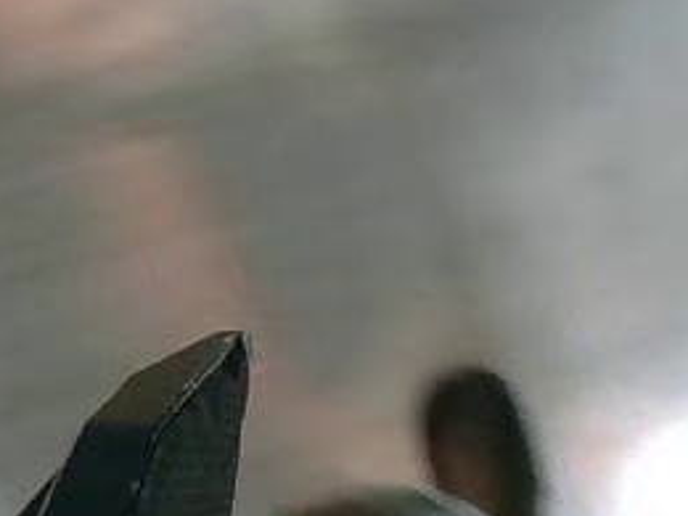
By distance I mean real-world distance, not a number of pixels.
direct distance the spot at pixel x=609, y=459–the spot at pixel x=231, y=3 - 40.2cm.
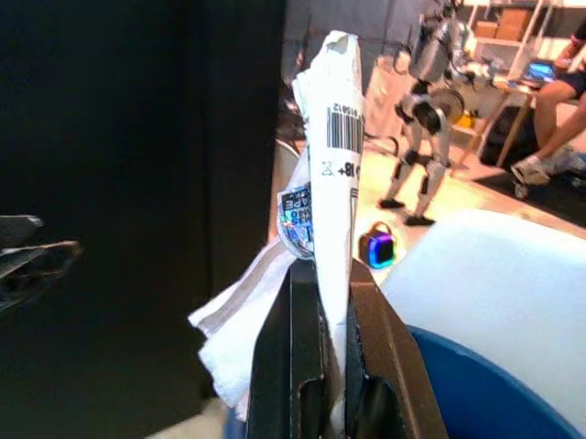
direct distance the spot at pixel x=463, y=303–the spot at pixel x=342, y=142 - 44.0cm.
